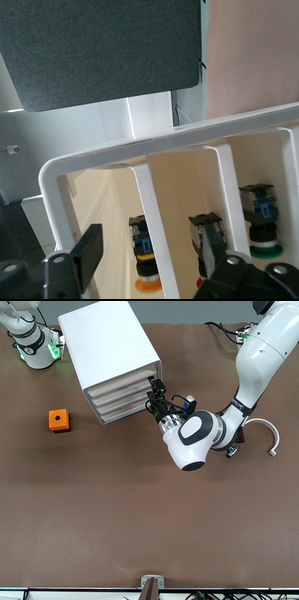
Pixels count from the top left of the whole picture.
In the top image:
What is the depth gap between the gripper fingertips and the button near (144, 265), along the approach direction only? 0.085 meters
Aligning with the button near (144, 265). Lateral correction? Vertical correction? left by 0.013 meters and down by 0.065 meters
